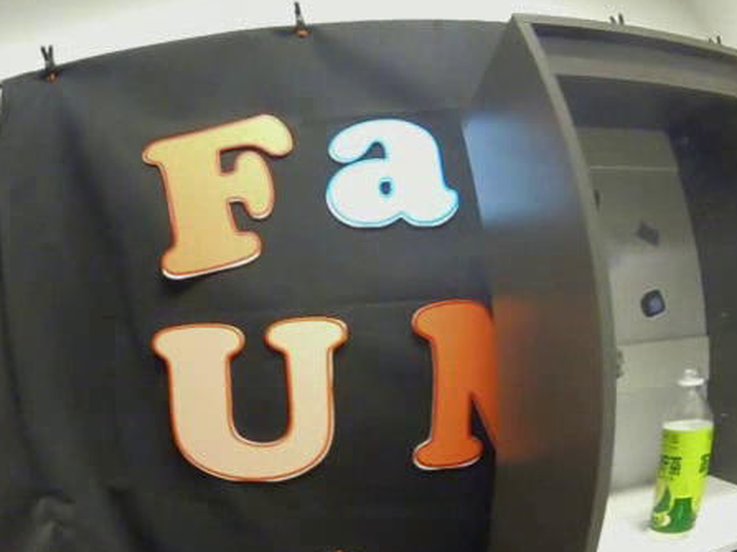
How far is the spot at pixel (465, 170) from where the picture was taken? -> Around 37.2 inches
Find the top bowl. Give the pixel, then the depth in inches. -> The camera can't see the top bowl from here.
Depth estimate for the spot at pixel (88, 369), please. -> Around 33.8 inches
